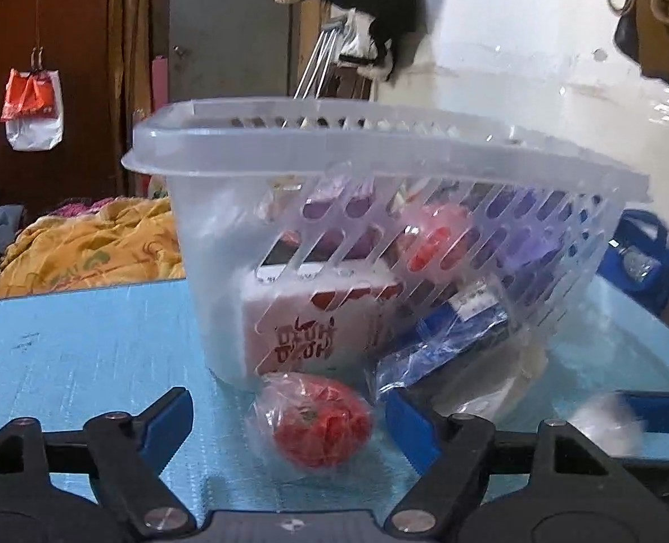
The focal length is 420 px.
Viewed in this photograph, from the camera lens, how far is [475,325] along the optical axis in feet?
0.572

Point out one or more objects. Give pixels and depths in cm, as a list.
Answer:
- red-and-white carton [317, 333]: 18.9 cm
- blue packet [445, 333]: 17.7 cm
- blue bag [643, 254]: 55.7 cm
- yellow quilt [93, 249]: 87.9 cm
- tilted translucent basket [380, 137]: 14.6 cm
- blue table [64, 351]: 20.6 cm

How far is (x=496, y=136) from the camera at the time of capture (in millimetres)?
322

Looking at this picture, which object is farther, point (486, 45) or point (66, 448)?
point (486, 45)

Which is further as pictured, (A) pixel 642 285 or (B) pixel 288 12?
(B) pixel 288 12

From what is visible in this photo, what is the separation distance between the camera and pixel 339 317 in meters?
0.186

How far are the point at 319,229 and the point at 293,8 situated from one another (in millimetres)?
2661

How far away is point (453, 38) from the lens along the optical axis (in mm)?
1031

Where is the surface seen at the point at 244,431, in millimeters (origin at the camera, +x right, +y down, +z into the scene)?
(-40, 73, 178)

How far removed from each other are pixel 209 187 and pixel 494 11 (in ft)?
3.466

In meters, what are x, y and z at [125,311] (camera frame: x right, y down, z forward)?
(-0.135, 0.025, 0.249)

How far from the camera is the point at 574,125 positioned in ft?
2.399

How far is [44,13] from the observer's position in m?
1.451

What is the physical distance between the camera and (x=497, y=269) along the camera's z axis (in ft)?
0.640

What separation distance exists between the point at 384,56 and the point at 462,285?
4.165ft

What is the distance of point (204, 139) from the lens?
0.443 ft

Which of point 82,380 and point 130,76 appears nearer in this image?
point 82,380

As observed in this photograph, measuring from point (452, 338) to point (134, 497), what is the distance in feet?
0.467
